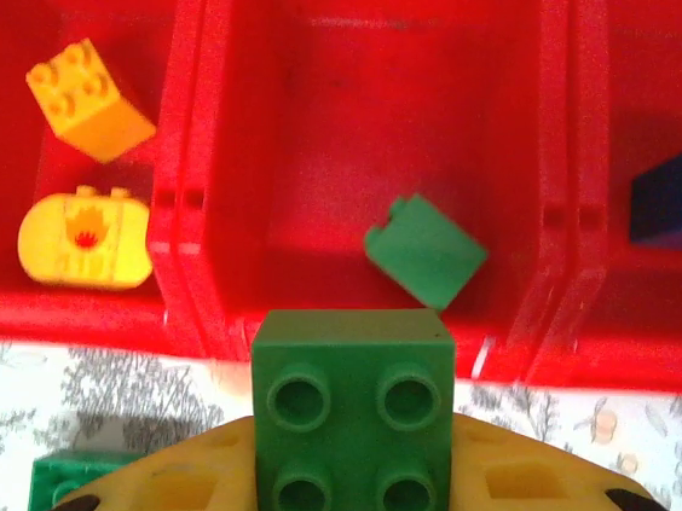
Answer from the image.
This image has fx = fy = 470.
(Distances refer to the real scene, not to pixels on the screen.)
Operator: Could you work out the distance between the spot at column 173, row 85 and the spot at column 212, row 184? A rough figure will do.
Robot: approx 4 centimeters
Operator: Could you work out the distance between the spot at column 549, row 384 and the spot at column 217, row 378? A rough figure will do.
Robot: approx 14 centimeters
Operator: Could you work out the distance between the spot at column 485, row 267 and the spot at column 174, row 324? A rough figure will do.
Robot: approx 13 centimeters
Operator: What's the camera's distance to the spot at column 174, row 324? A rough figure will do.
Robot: 18 centimeters or so.
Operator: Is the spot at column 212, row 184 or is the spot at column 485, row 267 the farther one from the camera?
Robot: The spot at column 485, row 267.
